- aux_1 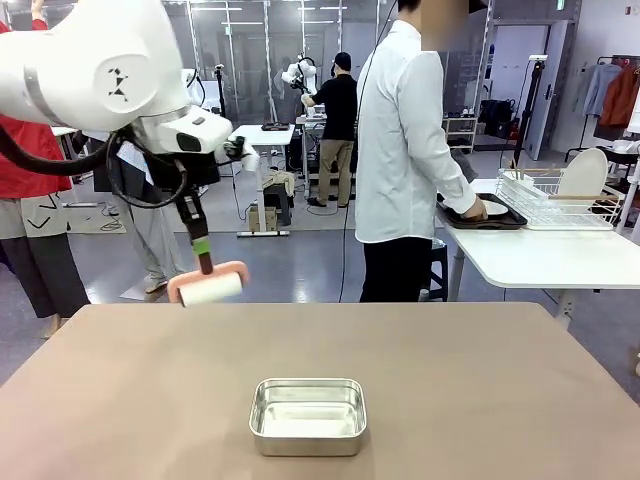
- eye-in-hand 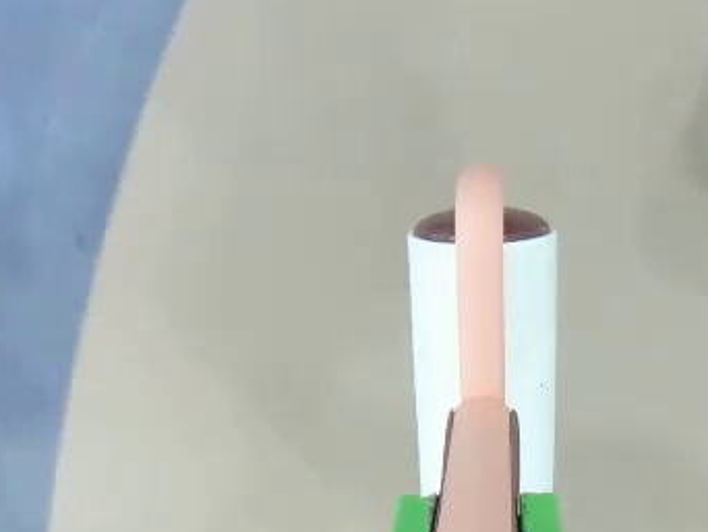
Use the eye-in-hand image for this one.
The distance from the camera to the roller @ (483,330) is 169mm.
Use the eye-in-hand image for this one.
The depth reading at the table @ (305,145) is 466mm.
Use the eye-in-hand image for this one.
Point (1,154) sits 1622mm from the camera.
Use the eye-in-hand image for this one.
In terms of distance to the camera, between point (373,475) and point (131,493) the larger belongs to point (131,493).
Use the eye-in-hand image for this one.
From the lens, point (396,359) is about 465mm away.
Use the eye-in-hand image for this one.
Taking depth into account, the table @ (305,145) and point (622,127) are 191mm apart.
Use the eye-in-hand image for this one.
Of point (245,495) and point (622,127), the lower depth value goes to point (622,127).
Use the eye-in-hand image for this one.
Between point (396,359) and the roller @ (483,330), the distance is 298mm.
